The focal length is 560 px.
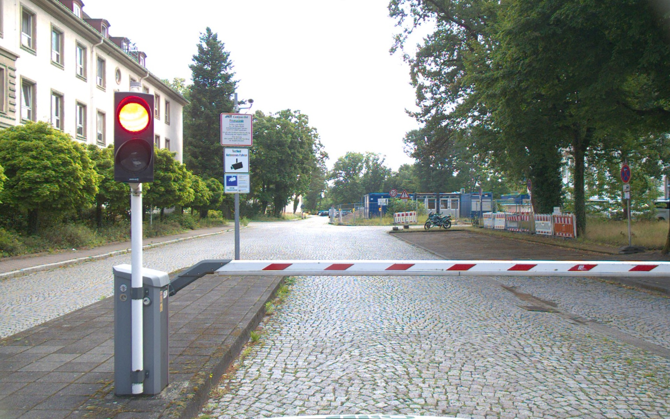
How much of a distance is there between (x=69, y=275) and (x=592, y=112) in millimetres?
16561

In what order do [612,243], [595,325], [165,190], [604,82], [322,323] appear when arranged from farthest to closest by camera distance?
[165,190], [612,243], [604,82], [595,325], [322,323]

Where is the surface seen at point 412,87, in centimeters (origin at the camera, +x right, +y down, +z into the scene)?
(509, -796, 3982)

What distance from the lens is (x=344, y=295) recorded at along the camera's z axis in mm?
10513

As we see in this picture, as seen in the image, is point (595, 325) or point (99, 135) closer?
point (595, 325)

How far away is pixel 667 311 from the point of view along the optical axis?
9.12m

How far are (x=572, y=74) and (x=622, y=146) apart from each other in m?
6.14

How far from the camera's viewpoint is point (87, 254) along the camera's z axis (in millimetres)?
20737

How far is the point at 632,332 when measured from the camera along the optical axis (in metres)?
7.84

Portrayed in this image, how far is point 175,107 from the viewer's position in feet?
179

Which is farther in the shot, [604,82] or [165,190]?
[165,190]

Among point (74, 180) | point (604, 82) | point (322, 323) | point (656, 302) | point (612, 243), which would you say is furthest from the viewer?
point (612, 243)

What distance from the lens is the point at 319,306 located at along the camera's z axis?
359 inches

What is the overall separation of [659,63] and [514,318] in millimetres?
9901

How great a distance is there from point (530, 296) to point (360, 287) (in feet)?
11.6

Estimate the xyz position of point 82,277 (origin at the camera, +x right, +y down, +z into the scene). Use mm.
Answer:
(-6334, 1655, 13820)

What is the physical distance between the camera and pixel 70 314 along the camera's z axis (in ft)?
28.1

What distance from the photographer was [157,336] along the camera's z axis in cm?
417

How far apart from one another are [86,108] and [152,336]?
114 ft

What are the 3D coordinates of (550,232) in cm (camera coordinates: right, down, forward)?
(1053, 127, 2828)

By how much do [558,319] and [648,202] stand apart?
122 feet

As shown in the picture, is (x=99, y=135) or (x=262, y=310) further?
(x=99, y=135)

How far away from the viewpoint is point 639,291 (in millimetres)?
11485
